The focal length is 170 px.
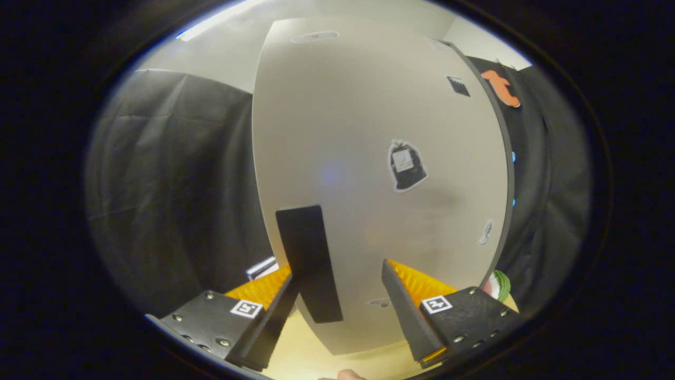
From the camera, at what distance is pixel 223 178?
2.193 ft

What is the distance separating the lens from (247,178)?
79.8 cm

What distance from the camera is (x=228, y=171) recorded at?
69.4cm

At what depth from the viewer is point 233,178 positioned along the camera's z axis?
28.38 inches

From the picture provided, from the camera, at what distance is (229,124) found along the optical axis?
0.69m
